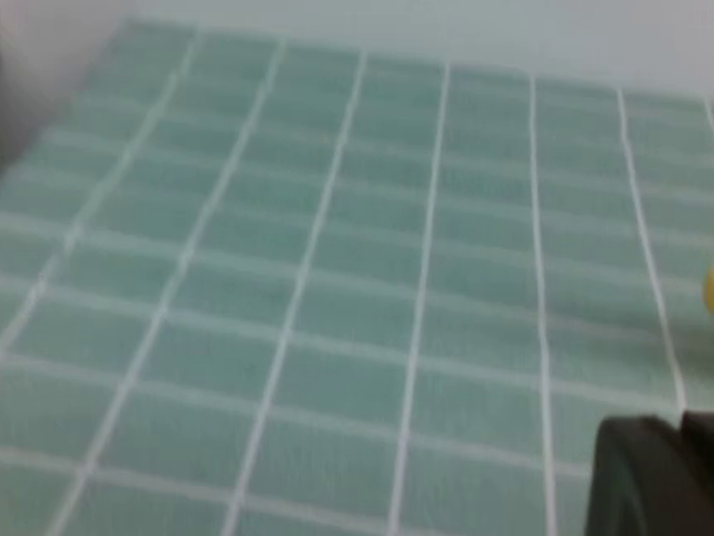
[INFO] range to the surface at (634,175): 54.9cm
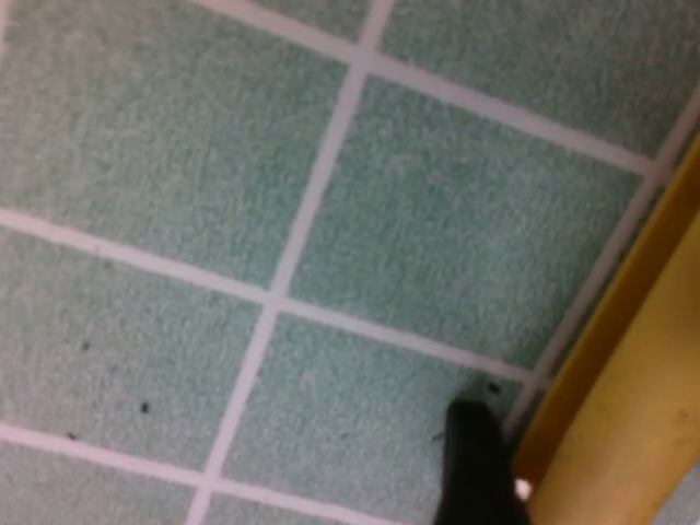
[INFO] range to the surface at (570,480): 10.9cm
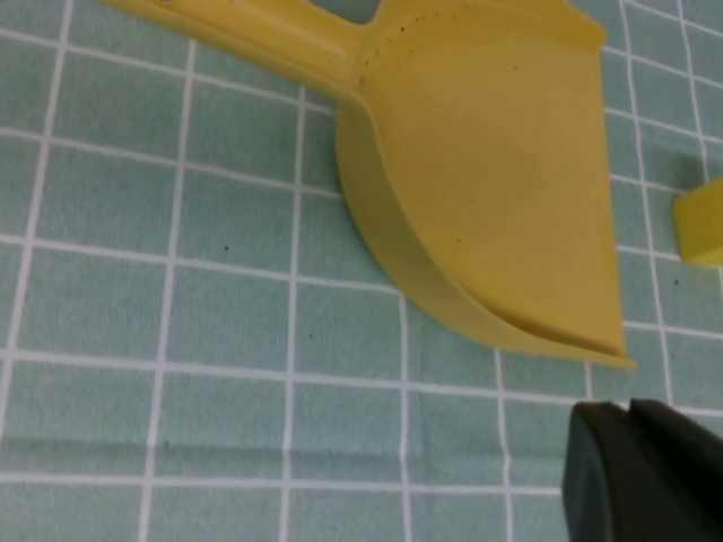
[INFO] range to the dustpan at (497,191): 34.4cm
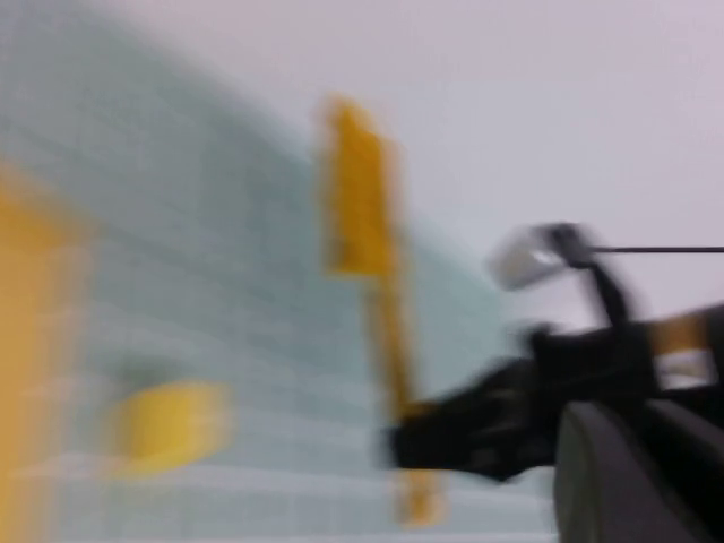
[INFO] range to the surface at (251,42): 54.9cm
